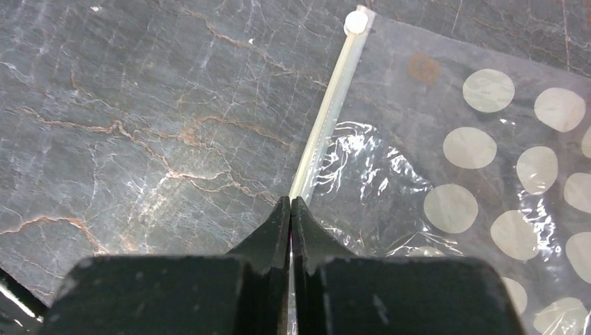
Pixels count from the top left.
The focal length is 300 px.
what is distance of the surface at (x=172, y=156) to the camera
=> 19.5 centimetres
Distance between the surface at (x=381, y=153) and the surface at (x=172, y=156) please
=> 13.8 centimetres
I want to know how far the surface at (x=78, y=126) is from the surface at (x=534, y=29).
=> 32.6 centimetres
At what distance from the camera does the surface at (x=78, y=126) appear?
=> 19.3 centimetres
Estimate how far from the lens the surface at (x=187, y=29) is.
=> 20.3 centimetres
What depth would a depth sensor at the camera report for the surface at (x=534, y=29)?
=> 22.0 centimetres
